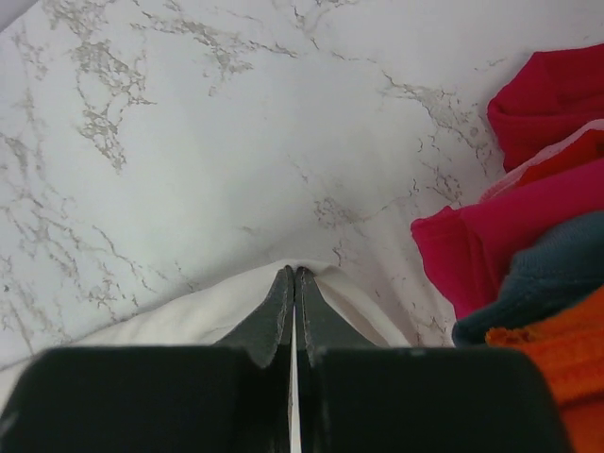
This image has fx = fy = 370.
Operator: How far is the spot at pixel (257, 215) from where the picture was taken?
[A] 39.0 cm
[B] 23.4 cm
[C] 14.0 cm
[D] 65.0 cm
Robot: [B]
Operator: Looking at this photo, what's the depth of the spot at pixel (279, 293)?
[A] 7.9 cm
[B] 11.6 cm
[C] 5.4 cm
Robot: [B]
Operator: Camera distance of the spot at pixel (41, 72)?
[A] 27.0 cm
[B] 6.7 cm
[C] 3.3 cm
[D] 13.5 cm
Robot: [A]
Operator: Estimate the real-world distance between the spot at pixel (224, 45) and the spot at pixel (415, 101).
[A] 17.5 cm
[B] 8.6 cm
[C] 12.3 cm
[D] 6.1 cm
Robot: [C]
